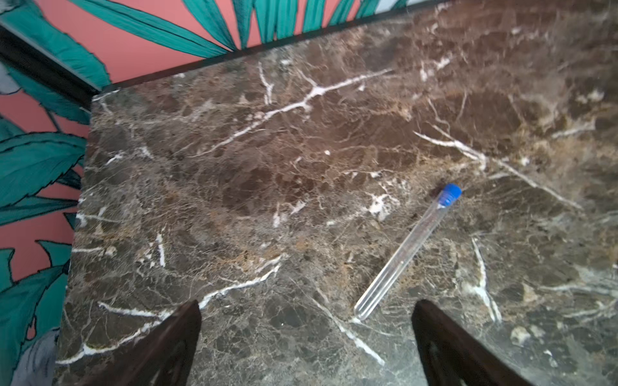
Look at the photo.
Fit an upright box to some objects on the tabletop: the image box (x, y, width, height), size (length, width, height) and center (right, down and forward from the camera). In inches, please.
clear tube with blue cap: [353, 184, 109, 136], [6.2, 0.8, 0.6], [3.9, 2.2, 8.8] in

